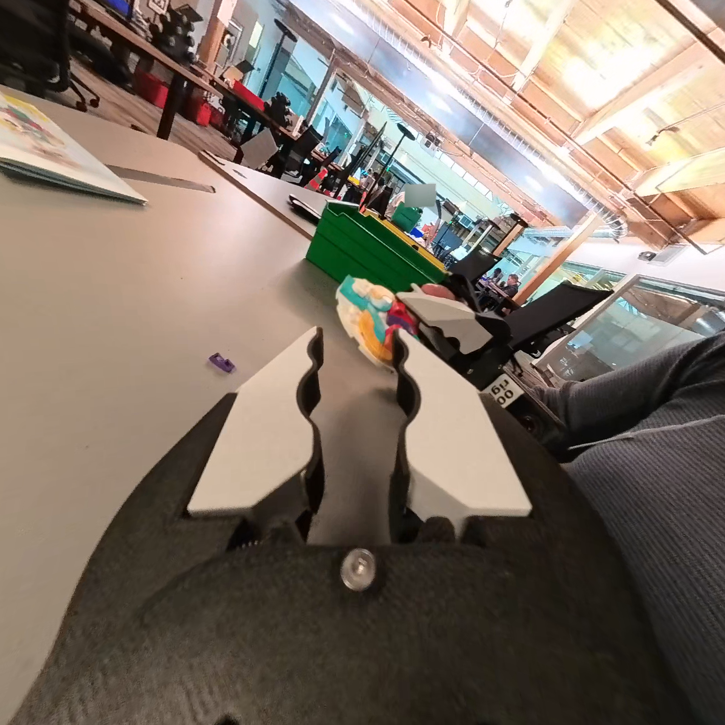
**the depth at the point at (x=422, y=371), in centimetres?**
10.5 centimetres

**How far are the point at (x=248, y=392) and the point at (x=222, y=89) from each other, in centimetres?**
557.2 centimetres

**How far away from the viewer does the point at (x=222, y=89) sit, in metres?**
3.974 metres

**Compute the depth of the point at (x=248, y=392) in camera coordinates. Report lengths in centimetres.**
9.4 centimetres

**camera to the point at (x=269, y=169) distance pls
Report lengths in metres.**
4.433 metres

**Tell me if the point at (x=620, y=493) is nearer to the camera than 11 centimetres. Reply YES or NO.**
NO

